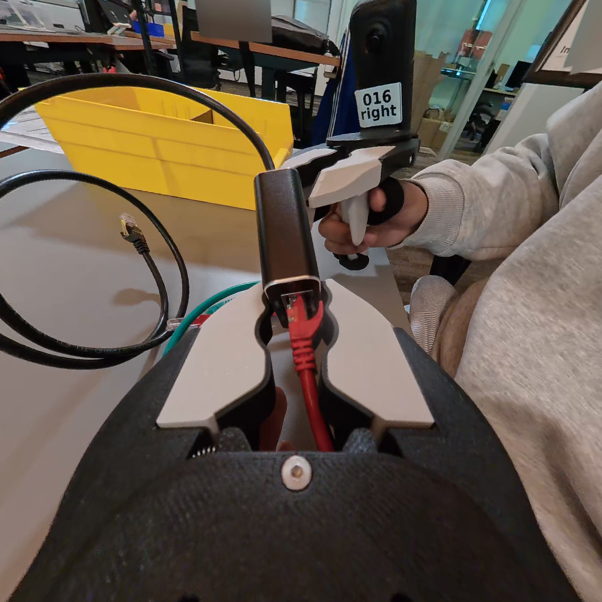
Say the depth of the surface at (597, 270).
about 18.6cm
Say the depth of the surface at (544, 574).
about 4.1cm
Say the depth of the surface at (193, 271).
about 26.4cm
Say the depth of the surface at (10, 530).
about 12.1cm
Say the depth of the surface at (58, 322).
about 20.3cm
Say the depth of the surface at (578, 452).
about 15.4cm
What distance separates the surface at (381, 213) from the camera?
about 20.1cm
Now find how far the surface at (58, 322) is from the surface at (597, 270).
about 41.5cm
